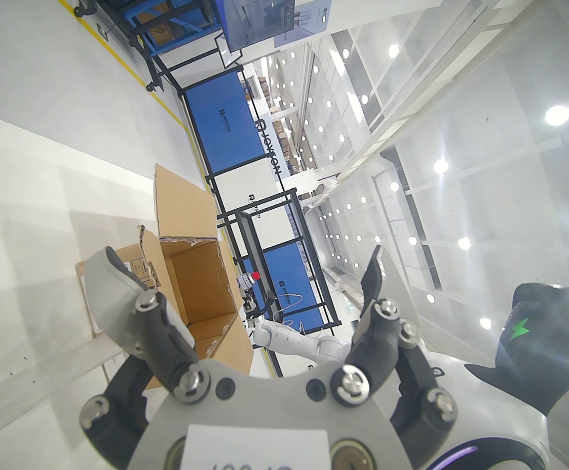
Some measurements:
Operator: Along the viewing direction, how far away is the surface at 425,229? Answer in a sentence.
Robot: Relative to the camera, the surface at 425,229 sits at a depth of 4.73 m.
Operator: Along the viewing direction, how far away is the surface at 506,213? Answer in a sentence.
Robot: Relative to the camera, the surface at 506,213 sits at a depth of 3.41 m.
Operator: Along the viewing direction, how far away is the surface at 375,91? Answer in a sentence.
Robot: Relative to the camera, the surface at 375,91 sits at a depth of 4.45 m.
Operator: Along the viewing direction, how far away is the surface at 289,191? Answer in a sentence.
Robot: Relative to the camera, the surface at 289,191 sits at a depth of 1.16 m.
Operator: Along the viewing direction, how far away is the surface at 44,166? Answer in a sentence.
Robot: Relative to the camera, the surface at 44,166 sits at a depth of 0.34 m.
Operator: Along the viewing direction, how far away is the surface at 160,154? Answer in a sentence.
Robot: Relative to the camera, the surface at 160,154 sits at a depth of 2.19 m.
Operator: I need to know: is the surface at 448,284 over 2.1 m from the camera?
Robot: yes
